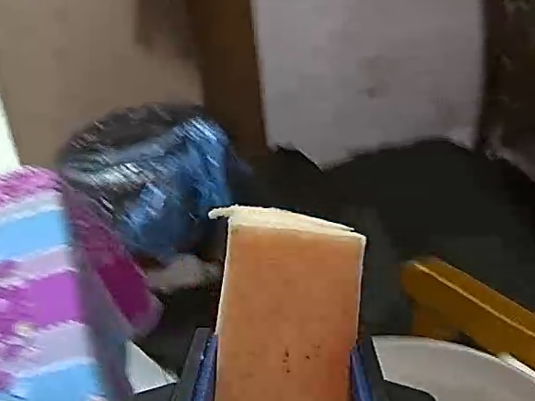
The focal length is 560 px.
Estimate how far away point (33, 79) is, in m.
1.259
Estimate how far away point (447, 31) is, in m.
1.377
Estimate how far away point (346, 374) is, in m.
0.109
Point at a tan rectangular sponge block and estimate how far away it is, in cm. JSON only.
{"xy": [290, 276], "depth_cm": 11.2}
